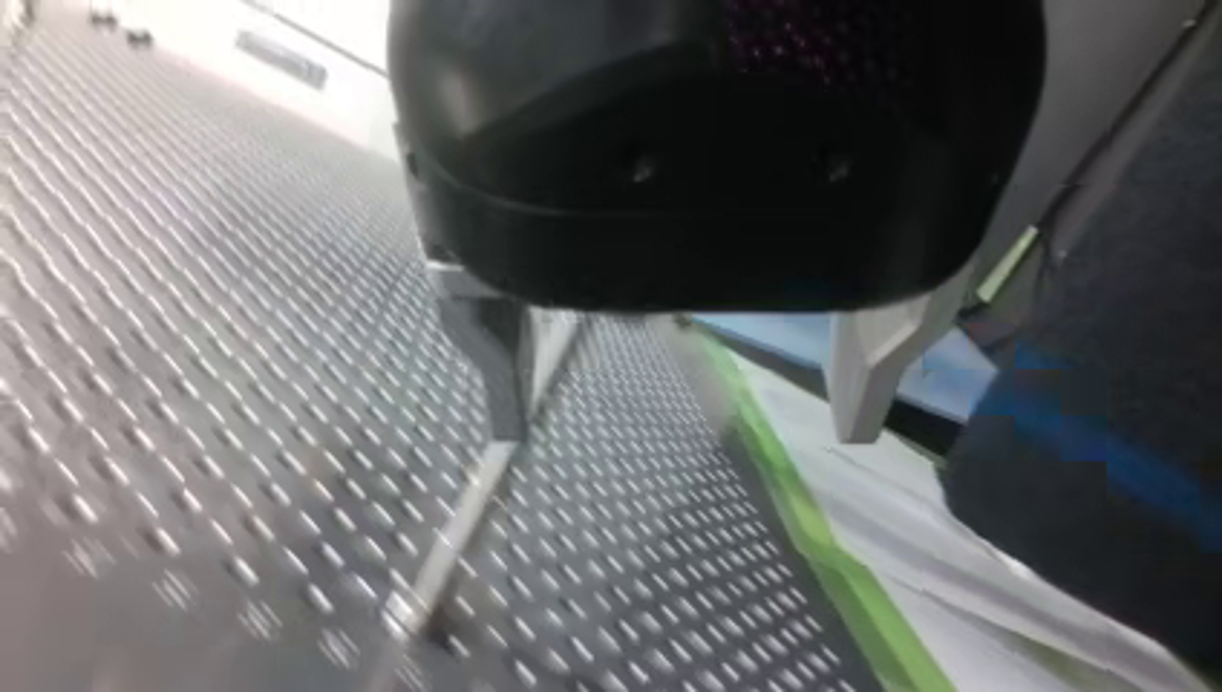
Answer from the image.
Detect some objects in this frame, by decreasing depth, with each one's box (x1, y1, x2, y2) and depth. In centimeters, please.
- green tape: [977, 228, 1038, 303], 129.5 cm
- black fabric: [942, 37, 1222, 675], 76.6 cm
- green tape: [703, 340, 954, 692], 39.3 cm
- metal bar: [386, 317, 582, 634], 24.5 cm

